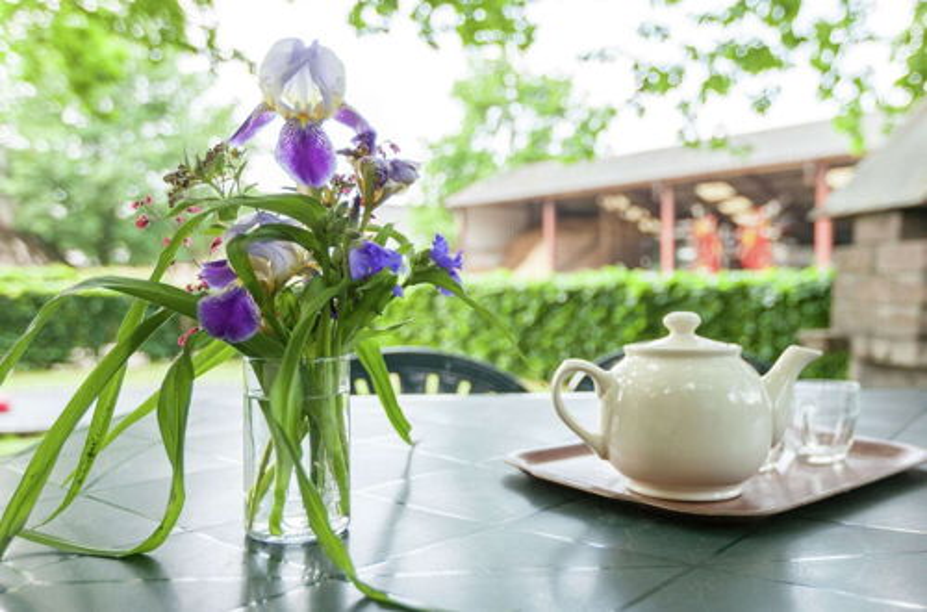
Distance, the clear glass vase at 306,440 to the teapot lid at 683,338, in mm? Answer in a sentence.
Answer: The clear glass vase at 306,440 and the teapot lid at 683,338 are 341 mm apart.
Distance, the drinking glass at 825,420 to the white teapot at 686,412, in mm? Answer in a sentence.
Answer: The drinking glass at 825,420 and the white teapot at 686,412 are 288 mm apart.
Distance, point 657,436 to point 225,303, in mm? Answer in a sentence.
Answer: Point 657,436 and point 225,303 are 380 mm apart.
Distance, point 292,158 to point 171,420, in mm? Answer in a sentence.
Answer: Point 292,158 and point 171,420 are 214 mm apart.
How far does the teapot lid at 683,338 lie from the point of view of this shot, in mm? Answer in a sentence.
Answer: The distance from the camera to the teapot lid at 683,338 comes out to 1130 mm.
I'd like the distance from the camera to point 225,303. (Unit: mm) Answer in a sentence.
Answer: As far as I can tell, point 225,303 is 954 mm from the camera.
